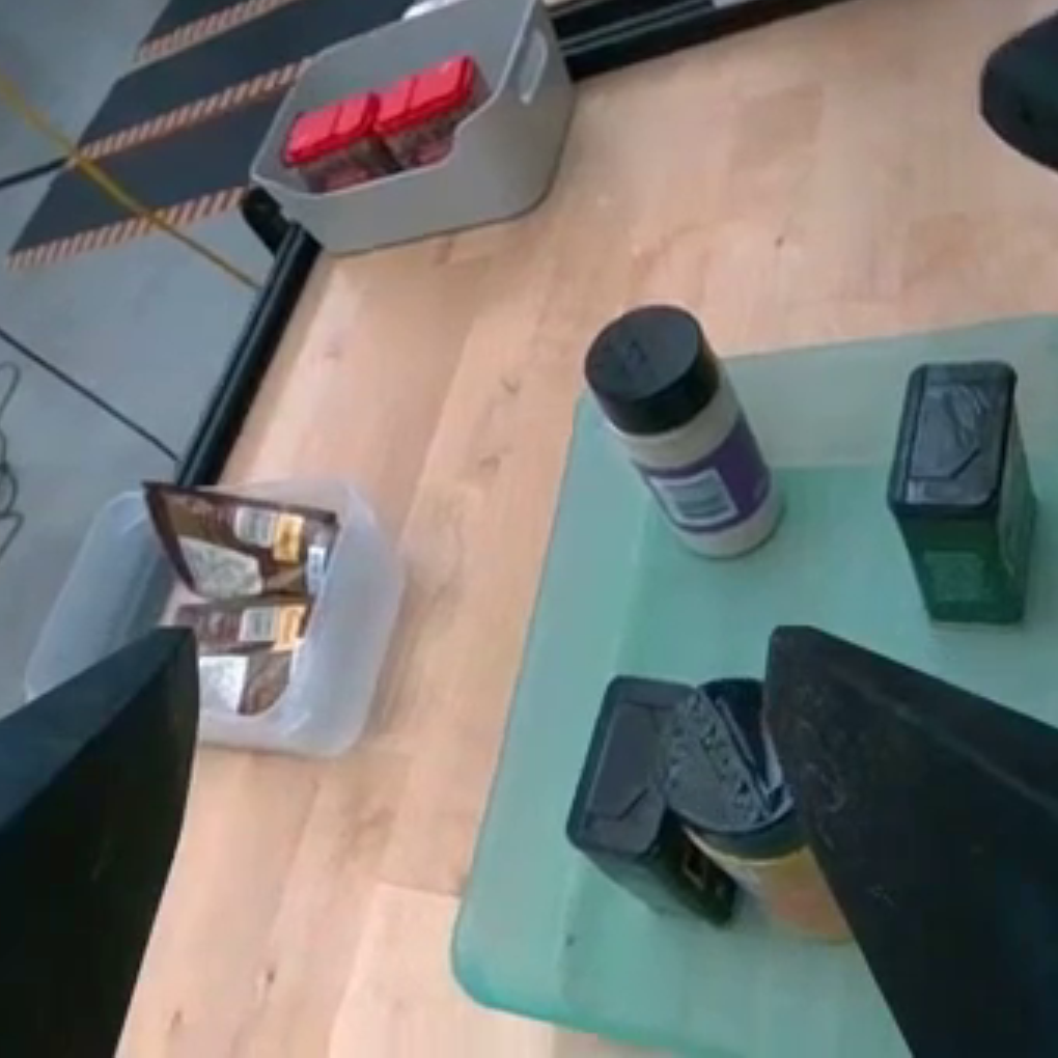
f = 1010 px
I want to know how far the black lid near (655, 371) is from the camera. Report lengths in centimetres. Approximately 35.4 cm
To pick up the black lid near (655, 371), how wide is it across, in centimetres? Approximately 4.1 cm
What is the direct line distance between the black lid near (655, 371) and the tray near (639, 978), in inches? Approximately 8.4 in
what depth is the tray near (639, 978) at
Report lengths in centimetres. Approximately 35.5 cm
